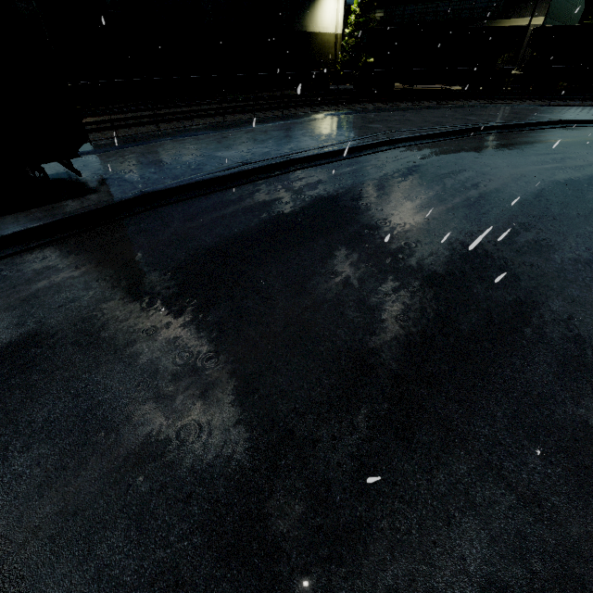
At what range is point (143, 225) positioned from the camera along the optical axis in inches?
268

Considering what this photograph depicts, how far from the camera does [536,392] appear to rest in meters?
3.36

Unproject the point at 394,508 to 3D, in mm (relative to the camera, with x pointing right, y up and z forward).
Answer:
(829, -1795, 2514)

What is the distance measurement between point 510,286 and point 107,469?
5.97 metres

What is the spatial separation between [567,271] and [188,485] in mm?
6621

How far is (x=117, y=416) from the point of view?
318cm

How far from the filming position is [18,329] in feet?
13.8

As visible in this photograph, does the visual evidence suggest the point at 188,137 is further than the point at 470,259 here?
Yes

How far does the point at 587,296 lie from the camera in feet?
15.3

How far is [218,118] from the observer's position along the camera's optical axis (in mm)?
17016

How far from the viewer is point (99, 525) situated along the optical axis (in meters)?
2.44

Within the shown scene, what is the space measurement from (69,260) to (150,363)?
3.49m

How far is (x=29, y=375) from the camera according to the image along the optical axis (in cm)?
360

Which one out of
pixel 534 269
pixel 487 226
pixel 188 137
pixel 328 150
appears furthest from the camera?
pixel 188 137

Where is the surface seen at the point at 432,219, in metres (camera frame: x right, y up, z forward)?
(3.15, 1.80, 6.89)

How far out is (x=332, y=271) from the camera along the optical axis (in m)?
5.29

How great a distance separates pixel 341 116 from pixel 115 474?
62.5 ft

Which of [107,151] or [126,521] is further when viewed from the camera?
[107,151]

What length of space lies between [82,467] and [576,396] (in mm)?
5200

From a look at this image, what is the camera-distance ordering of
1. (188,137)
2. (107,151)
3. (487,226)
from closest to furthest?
(487,226)
(107,151)
(188,137)

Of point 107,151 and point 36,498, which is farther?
point 107,151

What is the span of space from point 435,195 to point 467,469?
7222 mm

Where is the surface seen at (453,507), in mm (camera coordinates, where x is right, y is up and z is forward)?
(1332, -1788, 2516)
